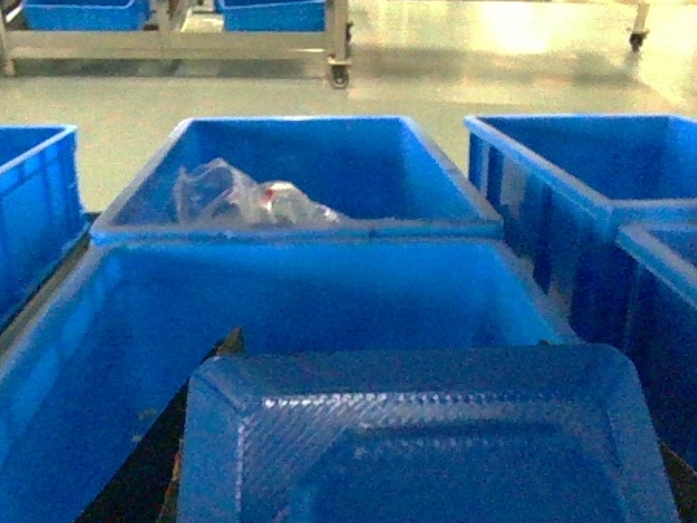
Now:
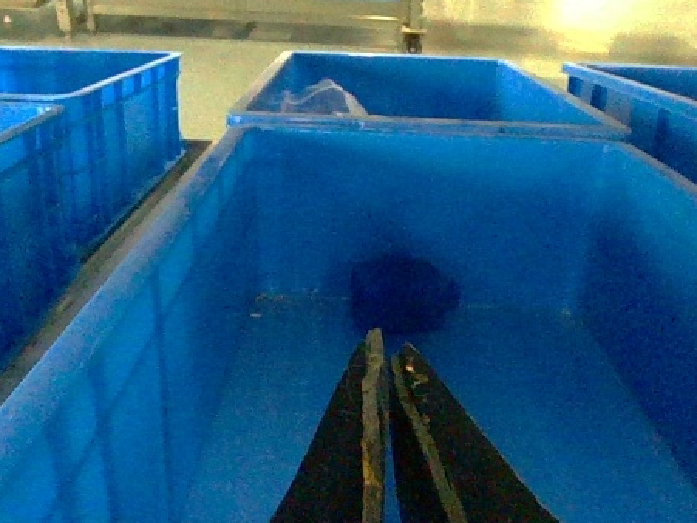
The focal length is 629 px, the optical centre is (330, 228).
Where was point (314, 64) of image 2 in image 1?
[214, 131]
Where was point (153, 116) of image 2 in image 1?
[45, 201]
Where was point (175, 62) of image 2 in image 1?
[71, 137]
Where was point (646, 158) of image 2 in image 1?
[512, 265]
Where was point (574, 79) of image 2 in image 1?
[474, 137]
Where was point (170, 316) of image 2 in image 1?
out of view
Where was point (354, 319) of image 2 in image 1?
hidden
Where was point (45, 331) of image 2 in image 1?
out of view
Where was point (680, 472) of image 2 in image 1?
out of view
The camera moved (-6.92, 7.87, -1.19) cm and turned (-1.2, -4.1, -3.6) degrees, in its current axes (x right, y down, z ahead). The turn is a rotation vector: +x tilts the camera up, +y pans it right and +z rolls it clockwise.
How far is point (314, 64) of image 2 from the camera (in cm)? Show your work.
Match in image 1: (214, 131)
Lens distortion: small
Without the rotation = (214, 131) rotated by (1.2, 4.1, 3.6) degrees = (266, 113)
Disparity in y = 113 - 64 = 49 px
Pixels from centre = 113 - 228 = -115 px
Depth = (focal length · move down - pixels from centre · move ahead) / disparity = (629 · 7.87 - (-115) · (-1.19)) / 49 = (4950.23 - 136.85) / 49 = 4813.38 / 49 = 98.2 cm
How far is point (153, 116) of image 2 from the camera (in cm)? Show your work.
Match in image 1: (45, 201)
Lens distortion: small
Without the rotation = (45, 201) rotated by (1.2, 4.1, 3.6) degrees = (100, 173)
Disparity in y = 173 - 116 = 57 px
Pixels from centre = 173 - 228 = -55 px
Depth = (focal length · move down - pixels from centre · move ahead) / disparity = (629 · 7.87 - (-55) · (-1.19)) / 57 = (4950.23 - 65.45) / 57 = 4884.78 / 57 = 85.7 cm
